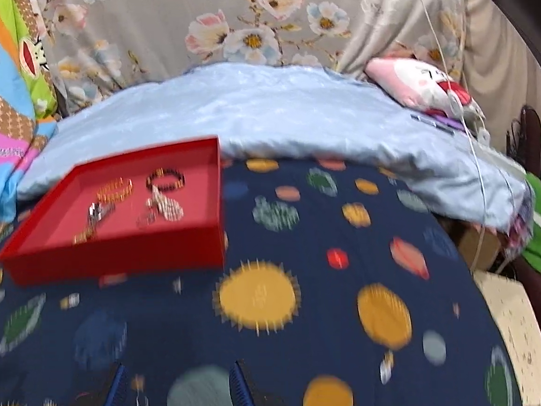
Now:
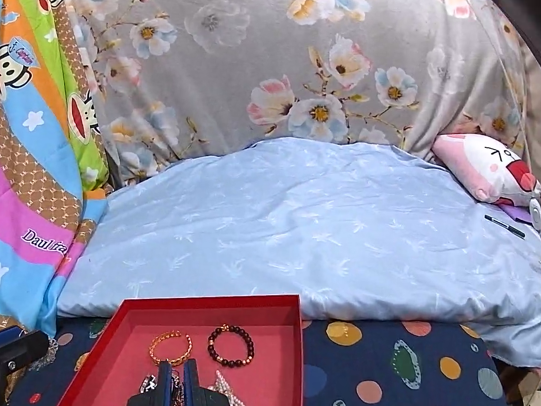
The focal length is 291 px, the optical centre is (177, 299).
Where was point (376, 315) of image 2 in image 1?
[291, 153]
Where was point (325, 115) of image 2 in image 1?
[258, 42]
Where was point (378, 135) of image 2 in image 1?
[311, 59]
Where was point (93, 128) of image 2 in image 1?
[43, 66]
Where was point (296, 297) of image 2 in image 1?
[215, 139]
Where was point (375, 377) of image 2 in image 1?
[292, 184]
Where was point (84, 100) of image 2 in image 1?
[34, 43]
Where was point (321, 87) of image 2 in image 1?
[254, 18]
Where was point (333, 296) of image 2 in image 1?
[249, 138]
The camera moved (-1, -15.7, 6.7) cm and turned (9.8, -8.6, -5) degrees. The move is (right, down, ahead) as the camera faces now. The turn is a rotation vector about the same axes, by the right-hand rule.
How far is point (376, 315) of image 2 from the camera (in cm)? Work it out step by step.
Same point in image 1: (291, 153)
Lens distortion: too large to triangulate
Estimated depth ≈ 30.5 cm
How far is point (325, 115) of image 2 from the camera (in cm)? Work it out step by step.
Same point in image 1: (258, 42)
Lens distortion: too large to triangulate
Estimated depth ≈ 75.8 cm
